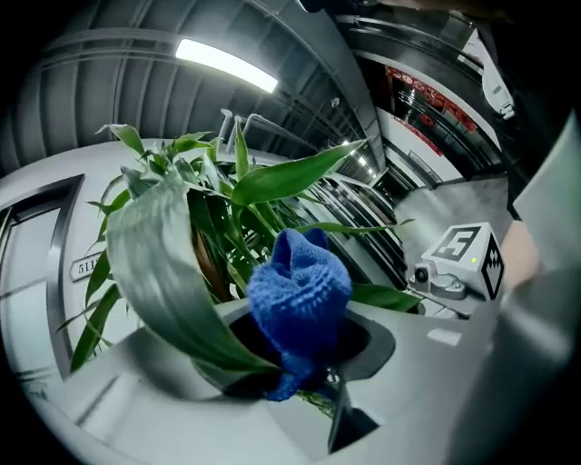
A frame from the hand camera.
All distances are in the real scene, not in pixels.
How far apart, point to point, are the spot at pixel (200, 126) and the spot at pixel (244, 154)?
roughly 1.96 m

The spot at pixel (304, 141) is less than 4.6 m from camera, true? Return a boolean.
true

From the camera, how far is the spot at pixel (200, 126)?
roughly 1.34 m

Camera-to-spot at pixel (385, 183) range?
roughly 4.28 m

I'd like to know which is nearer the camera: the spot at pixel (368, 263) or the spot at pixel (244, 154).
the spot at pixel (244, 154)

